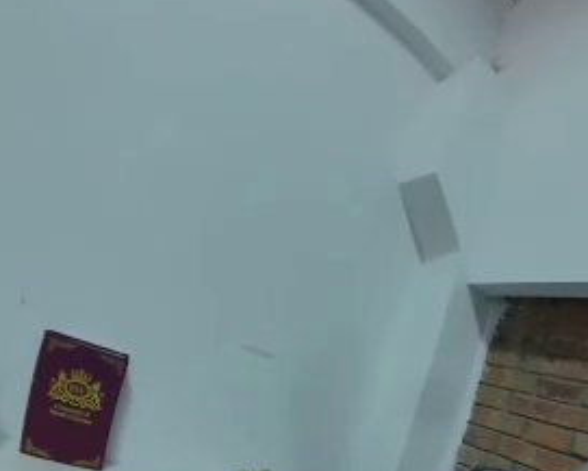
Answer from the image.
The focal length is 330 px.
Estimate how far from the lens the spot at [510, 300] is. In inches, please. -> approx. 31.4 in
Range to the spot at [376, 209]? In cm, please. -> approx. 89.1 cm
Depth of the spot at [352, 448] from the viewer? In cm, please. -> approx. 72.0 cm
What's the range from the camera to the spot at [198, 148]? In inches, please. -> approx. 28.6 in
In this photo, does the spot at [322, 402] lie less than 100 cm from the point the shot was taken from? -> yep
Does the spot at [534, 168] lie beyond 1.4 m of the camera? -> nope
